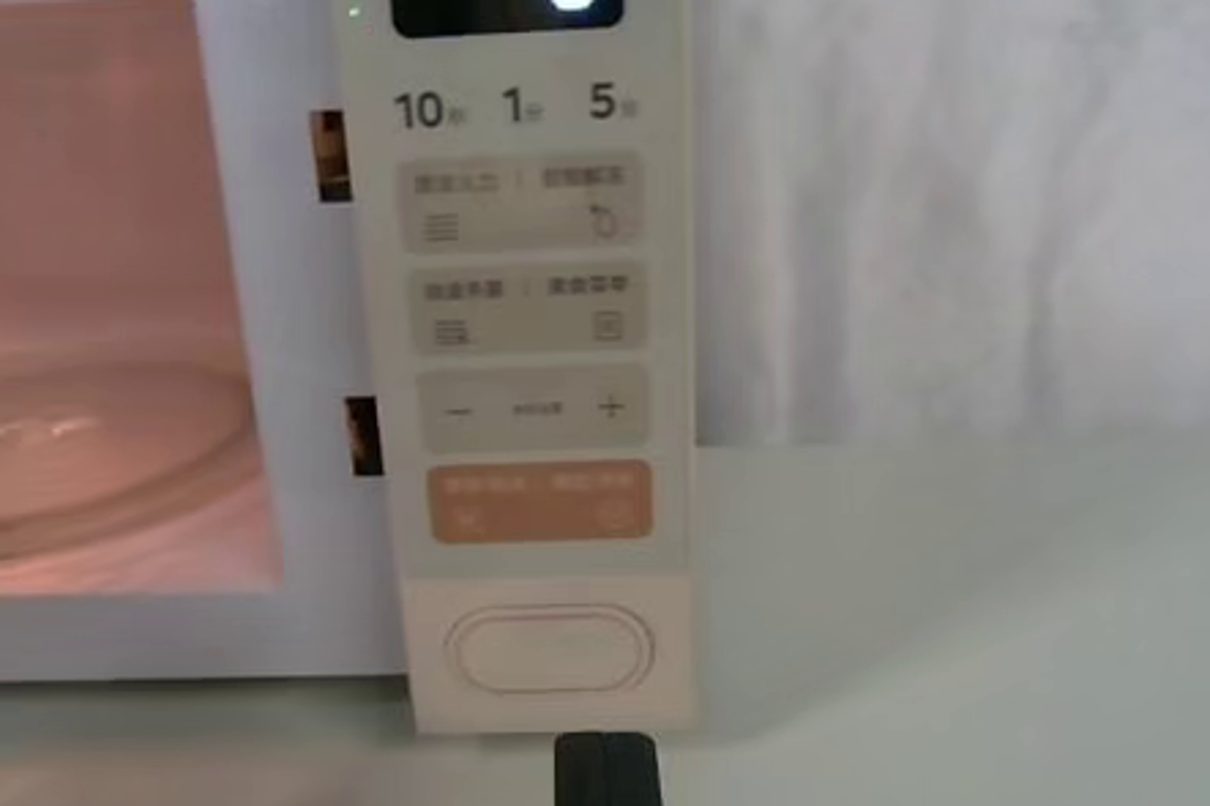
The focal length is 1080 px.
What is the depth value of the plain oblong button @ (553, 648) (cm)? I'd estimate 30.0 centimetres.
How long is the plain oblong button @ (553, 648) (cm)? I'd put the plain oblong button @ (553, 648) at 5.7 centimetres.
